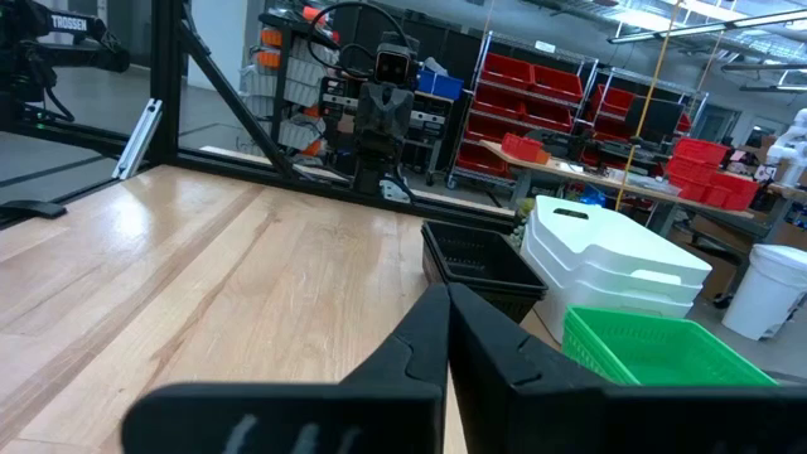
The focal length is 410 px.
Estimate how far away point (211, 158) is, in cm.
72.8
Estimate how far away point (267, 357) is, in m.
0.322
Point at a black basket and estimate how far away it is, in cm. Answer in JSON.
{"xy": [472, 257], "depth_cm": 54.6}
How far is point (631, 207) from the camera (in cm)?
306.2
